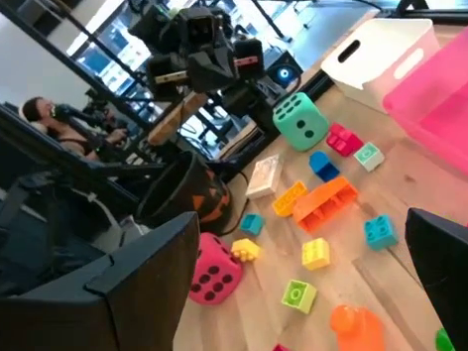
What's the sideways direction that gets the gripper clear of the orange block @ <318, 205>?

left

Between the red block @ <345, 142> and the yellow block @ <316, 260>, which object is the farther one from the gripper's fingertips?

red block

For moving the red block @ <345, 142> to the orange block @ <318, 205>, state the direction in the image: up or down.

down

